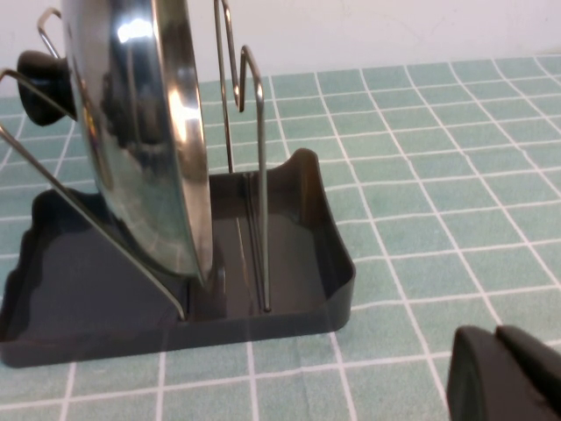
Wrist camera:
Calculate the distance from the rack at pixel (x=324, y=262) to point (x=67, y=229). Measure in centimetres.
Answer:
The distance is about 19.4 cm.
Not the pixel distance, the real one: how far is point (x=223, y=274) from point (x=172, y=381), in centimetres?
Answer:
Estimated: 8.6 cm.
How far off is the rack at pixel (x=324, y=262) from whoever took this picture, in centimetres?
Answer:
Estimated at 37.7 cm.
